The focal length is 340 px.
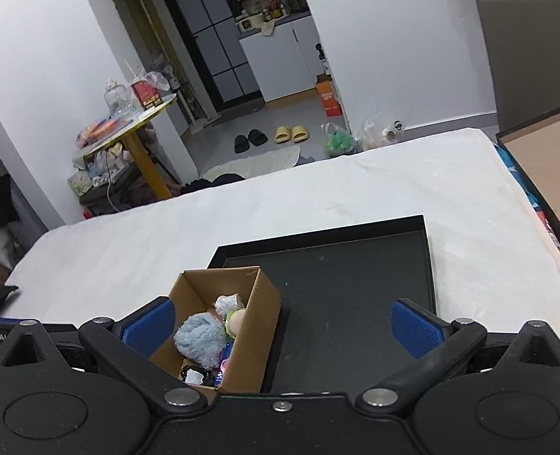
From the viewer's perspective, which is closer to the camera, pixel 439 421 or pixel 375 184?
pixel 439 421

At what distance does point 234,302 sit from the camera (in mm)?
524

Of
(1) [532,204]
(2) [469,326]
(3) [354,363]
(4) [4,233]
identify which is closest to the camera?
(2) [469,326]

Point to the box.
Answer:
(248, 323)

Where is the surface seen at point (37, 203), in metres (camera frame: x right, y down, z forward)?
(-1.491, -0.139, 1.684)

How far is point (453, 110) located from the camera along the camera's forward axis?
5.169 ft

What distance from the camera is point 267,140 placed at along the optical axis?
2430mm

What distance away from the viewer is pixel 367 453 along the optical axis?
4.4 cm

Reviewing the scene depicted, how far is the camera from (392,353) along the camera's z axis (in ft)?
1.357

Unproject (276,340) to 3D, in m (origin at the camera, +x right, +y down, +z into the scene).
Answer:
(-0.006, 0.175, 0.501)

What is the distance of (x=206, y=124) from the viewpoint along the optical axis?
11.273 feet

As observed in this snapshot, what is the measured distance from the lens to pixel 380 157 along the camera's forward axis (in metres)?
0.816

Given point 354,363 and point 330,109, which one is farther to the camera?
point 330,109

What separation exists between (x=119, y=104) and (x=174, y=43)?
2200 mm

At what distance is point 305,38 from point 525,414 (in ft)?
9.765

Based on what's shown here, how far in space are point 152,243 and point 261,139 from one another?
1675 millimetres

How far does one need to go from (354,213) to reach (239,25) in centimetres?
274.4

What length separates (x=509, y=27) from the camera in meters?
0.584
